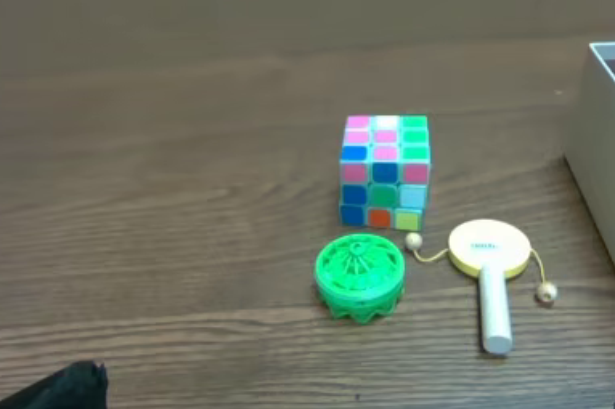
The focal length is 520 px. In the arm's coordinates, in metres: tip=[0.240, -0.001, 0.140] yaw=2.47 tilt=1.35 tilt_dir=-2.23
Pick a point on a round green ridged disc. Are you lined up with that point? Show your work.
Round green ridged disc: pixel (360, 276)
Going straight down, the gripper lands: below the picture
Offset right in the picture ≈ -0.007 m
Offset up in the picture ≈ 0.152 m
Picture right, in the arm's axes = (cos(yaw), sin(yaw)) = (cos(2.47), sin(2.47)) = (-0.783, 0.622)
Picture up, in the arm's axes = (-sin(yaw), cos(yaw)) = (-0.622, -0.783)
Move = offset right · picture right + offset up · picture up = -0.007 · (-0.783, 0.622) + 0.152 · (-0.622, -0.783) = (-0.089, -0.123) m
Goal = tip + move = (0.240, -0.001) + (-0.089, -0.123) = (0.151, -0.124) m
Length of the move = √((-0.089)² + (-0.123)²) = 0.152 m
Lined up (within 0.02 m)? 0.152 ≥ 0.02, so no
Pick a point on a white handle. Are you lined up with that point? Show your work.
White handle: pixel (492, 276)
Going straight down, the gripper lands: below the picture
Offset right in the picture ≈ 0.069 m
Offset up in the picture ≈ 0.159 m
Picture right, in the arm's axes = (cos(yaw), sin(yaw)) = (cos(2.47), sin(2.47)) = (-0.783, 0.622)
Picture up, in the arm's axes = (-sin(yaw), cos(yaw)) = (-0.622, -0.783)
Move = offset right · picture right + offset up · picture up = 0.069 · (-0.783, 0.622) + 0.159 · (-0.622, -0.783) = (-0.153, -0.082) m
Goal = tip + move = (0.240, -0.001) + (-0.153, -0.082) = (0.087, -0.083) m
Length of the move = √((-0.153)² + (-0.082)²) = 0.174 m
Lined up (within 0.02 m)? 0.174 ≥ 0.02, so no
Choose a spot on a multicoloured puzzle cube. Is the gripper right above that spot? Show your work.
Multicoloured puzzle cube: pixel (386, 169)
Going straight down, the gripper lands: below the picture
Offset right in the picture ≈ 0.010 m
Offset up in the picture ≈ 0.215 m
Picture right, in the arm's axes = (cos(yaw), sin(yaw)) = (cos(2.47), sin(2.47)) = (-0.783, 0.622)
Picture up, in the arm's axes = (-sin(yaw), cos(yaw)) = (-0.622, -0.783)
Move = offset right · picture right + offset up · picture up = 0.010 · (-0.783, 0.622) + 0.215 · (-0.622, -0.783) = (-0.142, -0.162) m
Goal = tip + move = (0.240, -0.001) + (-0.142, -0.162) = (0.098, -0.163) m
Length of the move = √((-0.142)² + (-0.162)²) = 0.215 m
Lined up (within 0.02 m)? 0.215 ≥ 0.02, so no
